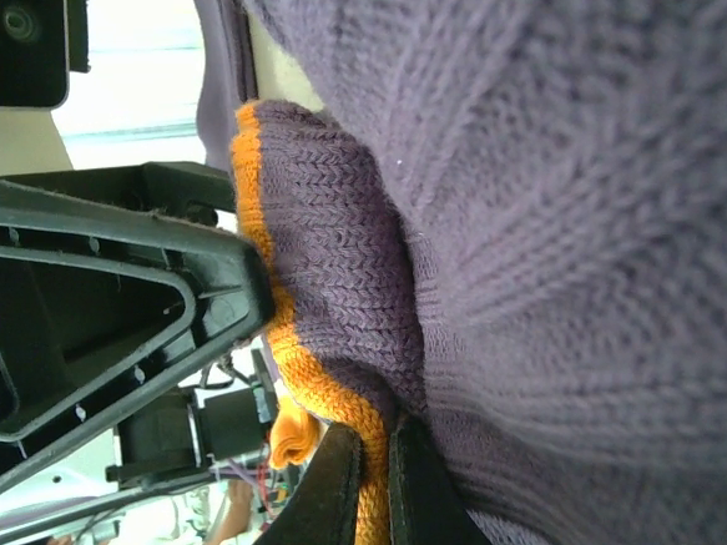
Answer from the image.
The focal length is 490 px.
the spot at pixel (327,479) distance from viewpoint = 6.7 cm
closer to camera (the spot at pixel (354,328) vs the spot at pixel (277,71)) = The spot at pixel (354,328)
depth reading for the spot at pixel (248,409) = 49.4 cm
proximity winner the spot at pixel (208,176) vs the spot at pixel (397,321) = The spot at pixel (397,321)
the spot at pixel (197,44) camera distance = 66.7 cm
